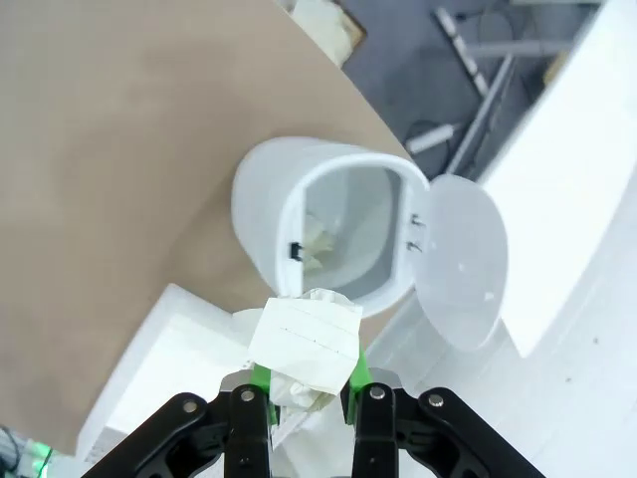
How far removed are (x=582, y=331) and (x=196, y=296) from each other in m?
1.389

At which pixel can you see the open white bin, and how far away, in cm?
(299, 215), 23.7 cm

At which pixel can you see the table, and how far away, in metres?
[119, 149], 0.281 metres

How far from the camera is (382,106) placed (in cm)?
136.7

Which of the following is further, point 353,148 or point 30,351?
point 30,351

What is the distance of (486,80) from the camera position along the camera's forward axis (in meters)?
1.556

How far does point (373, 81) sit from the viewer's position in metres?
1.307

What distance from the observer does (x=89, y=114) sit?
10.09 inches

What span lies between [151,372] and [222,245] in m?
0.173

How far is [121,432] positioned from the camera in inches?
14.85

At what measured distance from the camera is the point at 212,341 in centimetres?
38.8

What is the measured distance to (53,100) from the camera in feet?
0.771

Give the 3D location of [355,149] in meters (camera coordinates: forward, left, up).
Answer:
(0.245, -0.026, 0.068)

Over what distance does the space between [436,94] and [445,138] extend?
210 mm

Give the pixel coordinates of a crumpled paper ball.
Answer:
[305, 344]

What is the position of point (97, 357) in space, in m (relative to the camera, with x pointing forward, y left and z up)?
(0.334, 0.244, -0.121)

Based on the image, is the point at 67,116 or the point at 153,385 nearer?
the point at 67,116

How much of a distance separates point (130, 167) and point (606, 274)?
158.9 cm

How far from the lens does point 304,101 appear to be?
1.125 ft

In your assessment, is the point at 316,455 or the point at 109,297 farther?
the point at 316,455
